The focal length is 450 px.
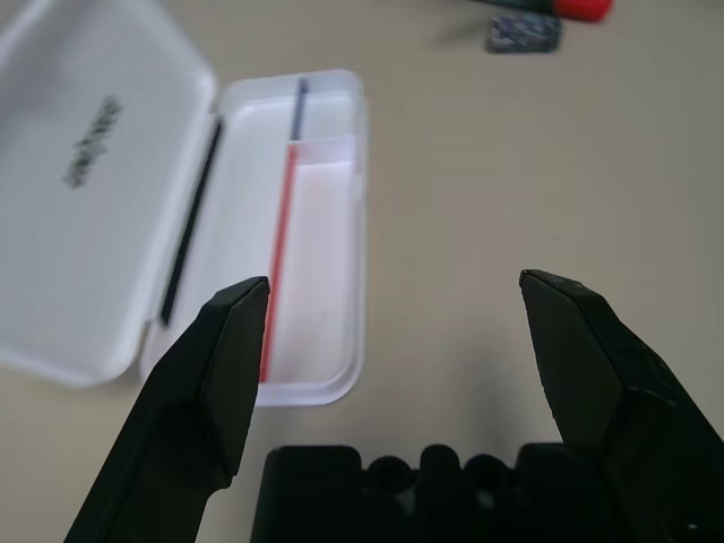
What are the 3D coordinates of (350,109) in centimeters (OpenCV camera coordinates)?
(-0.8, -9.8, 26.5)

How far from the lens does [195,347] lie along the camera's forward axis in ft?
0.28

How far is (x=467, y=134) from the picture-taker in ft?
0.78

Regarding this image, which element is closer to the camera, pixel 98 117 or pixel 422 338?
pixel 422 338

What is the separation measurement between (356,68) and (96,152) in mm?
162

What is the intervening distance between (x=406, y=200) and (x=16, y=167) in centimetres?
20.8

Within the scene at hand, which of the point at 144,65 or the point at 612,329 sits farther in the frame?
the point at 144,65

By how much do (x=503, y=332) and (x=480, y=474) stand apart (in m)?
0.11

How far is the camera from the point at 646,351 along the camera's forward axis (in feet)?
0.27

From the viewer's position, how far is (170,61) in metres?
0.30

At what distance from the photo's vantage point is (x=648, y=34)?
275mm

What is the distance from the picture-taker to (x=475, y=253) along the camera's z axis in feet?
0.63

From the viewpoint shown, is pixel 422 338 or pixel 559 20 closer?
pixel 422 338

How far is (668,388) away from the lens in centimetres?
7.5

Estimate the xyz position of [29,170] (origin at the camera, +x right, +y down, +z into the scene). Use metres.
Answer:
(-0.179, -0.056, 0.238)

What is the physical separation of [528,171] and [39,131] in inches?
10.48

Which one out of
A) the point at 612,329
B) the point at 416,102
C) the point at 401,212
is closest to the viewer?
the point at 612,329

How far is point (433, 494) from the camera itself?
61mm

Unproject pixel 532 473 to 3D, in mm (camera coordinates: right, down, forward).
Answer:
(24, 28, 63)

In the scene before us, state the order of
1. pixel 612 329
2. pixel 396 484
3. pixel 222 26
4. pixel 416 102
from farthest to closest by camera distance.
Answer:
pixel 222 26 > pixel 416 102 > pixel 612 329 > pixel 396 484

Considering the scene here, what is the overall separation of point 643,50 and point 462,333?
22.5 cm

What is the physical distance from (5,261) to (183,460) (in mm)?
197

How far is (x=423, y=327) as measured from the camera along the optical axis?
17.8 centimetres
